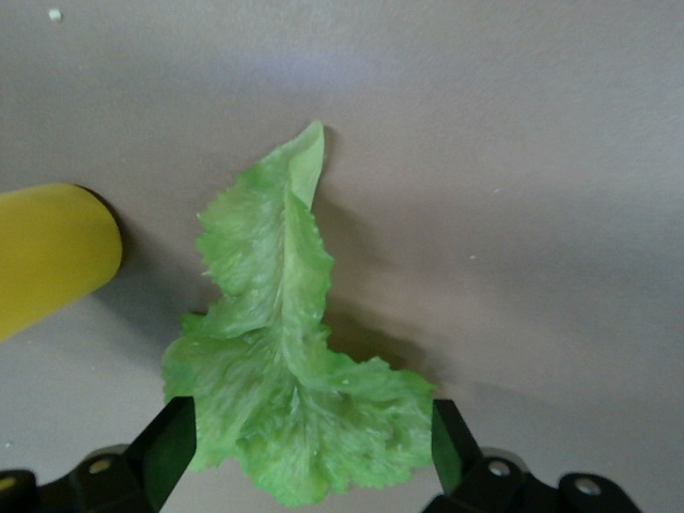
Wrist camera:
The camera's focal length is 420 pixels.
If the image were flipped so that left becomes right, which side of the yellow squeeze bottle at (48, 258) would the green lettuce leaf be on, right or left?

Left

Working up from the photo's lower edge, would the green lettuce leaf be met sooner than the yellow squeeze bottle at (48, 258)?

Yes

If this photo were rotated a quarter turn counterclockwise, would the yellow squeeze bottle at (48, 258) end up below or above the green lettuce leaf?

Below

If the image is read out row by row starting from the top, is the green lettuce leaf reached before the yellow squeeze bottle at (48, 258)?

No

